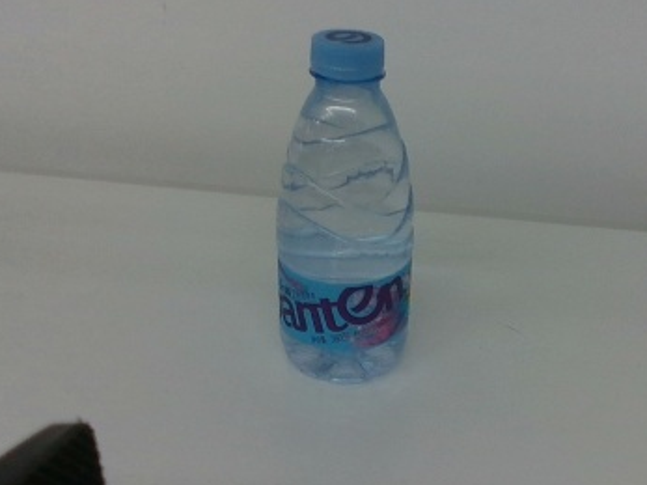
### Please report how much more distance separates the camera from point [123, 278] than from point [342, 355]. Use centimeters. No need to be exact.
10

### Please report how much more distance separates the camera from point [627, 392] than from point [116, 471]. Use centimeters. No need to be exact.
5

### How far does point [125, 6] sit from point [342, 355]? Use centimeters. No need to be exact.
33

